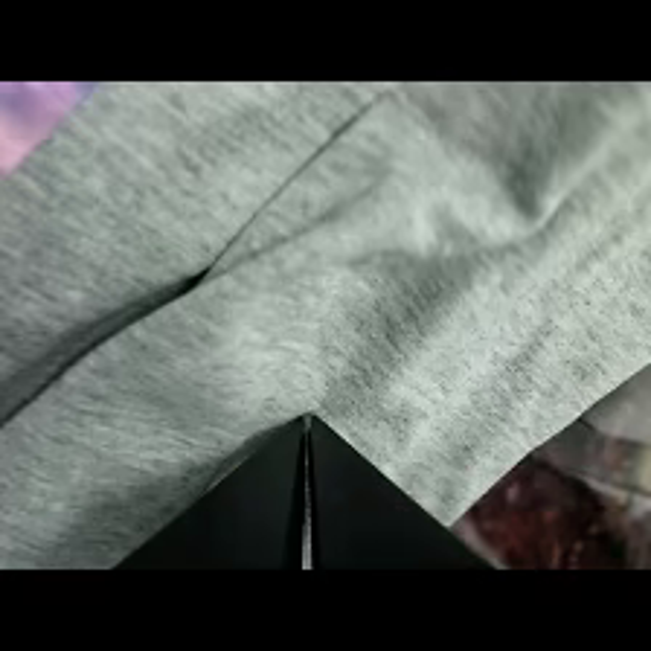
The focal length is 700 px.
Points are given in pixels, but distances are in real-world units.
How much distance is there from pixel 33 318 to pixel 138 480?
33mm

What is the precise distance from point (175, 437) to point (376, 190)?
54 millimetres

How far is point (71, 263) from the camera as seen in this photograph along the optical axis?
0.338 ft

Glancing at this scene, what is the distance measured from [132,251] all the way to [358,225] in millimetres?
38

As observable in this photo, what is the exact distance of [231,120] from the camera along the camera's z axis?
10.4cm

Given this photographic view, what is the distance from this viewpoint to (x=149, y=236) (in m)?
0.106

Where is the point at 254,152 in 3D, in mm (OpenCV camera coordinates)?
(-8, -29, 108)

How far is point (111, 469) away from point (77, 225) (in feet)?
0.133

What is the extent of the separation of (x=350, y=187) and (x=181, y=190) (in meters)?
0.029

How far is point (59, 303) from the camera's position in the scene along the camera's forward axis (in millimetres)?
104

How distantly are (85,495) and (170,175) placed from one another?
5.4 cm

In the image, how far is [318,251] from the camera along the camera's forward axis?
11.8 centimetres

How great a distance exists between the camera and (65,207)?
0.101m

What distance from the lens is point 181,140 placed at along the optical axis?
103mm

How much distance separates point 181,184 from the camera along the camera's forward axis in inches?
4.14

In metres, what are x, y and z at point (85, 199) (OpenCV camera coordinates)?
(-0.032, -0.020, 0.101)

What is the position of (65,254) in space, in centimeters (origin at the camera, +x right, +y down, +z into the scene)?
(-3.5, -1.2, 10.2)

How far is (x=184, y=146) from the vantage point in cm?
10.3
